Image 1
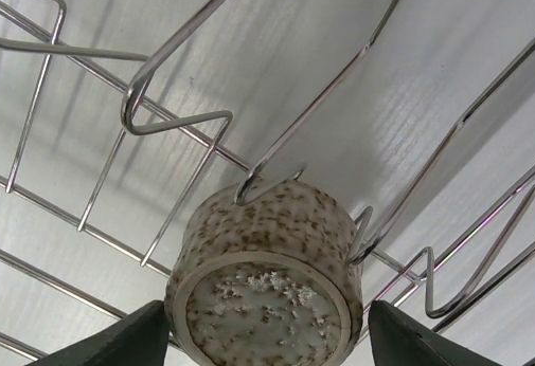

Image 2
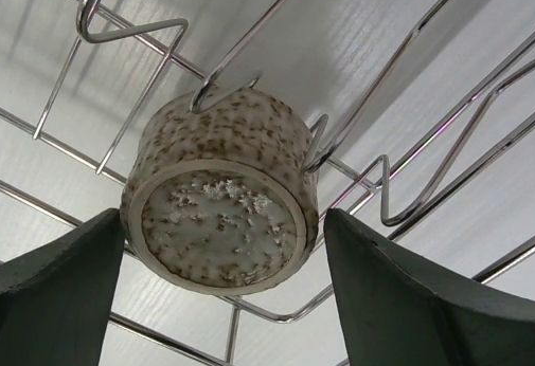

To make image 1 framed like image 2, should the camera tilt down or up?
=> down
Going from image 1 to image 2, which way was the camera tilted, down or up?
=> down
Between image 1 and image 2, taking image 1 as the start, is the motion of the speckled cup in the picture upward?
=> yes
